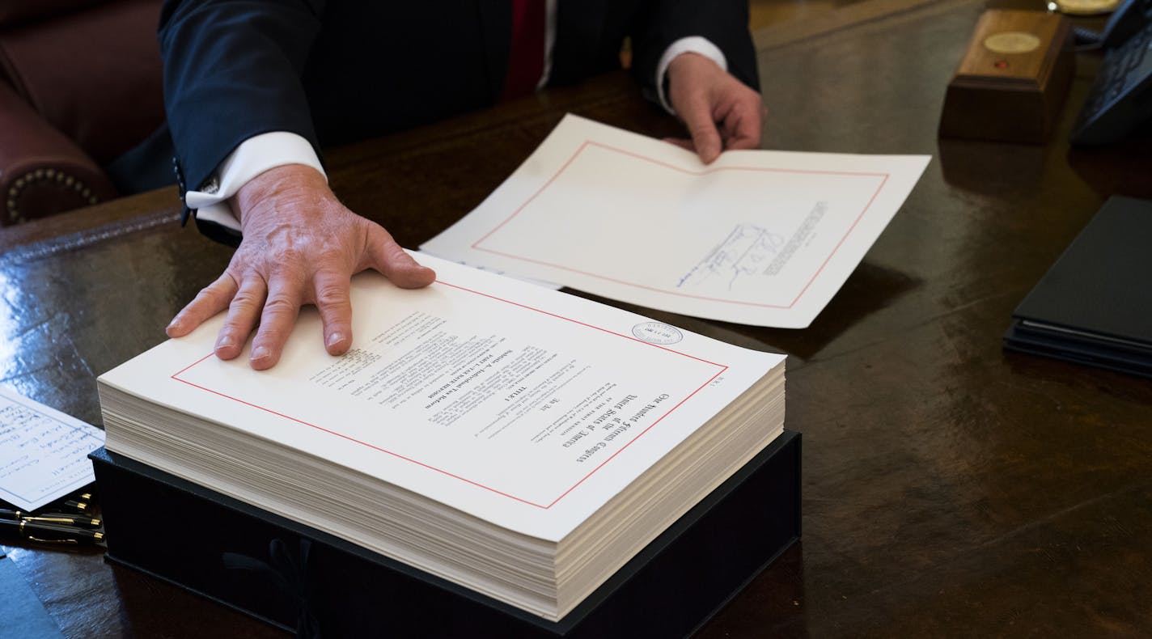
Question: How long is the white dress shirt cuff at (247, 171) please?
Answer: About 0.10 m.

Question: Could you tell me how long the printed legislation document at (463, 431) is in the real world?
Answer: About 0.37 m.

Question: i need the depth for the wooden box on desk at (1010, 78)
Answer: About 1.55 m.

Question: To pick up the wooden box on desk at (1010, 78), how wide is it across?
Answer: About 0.10 m.

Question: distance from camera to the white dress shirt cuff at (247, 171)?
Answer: About 1.35 m.

